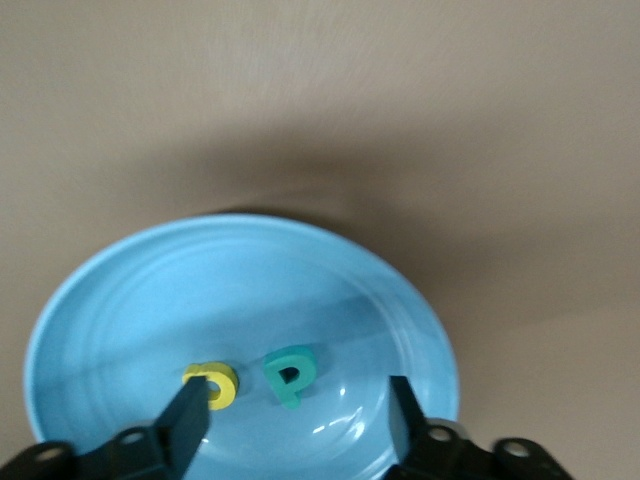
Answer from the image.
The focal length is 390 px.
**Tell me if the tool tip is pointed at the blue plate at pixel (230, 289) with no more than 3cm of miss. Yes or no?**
No

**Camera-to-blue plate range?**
18.1cm

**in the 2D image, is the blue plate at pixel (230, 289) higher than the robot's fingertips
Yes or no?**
Yes

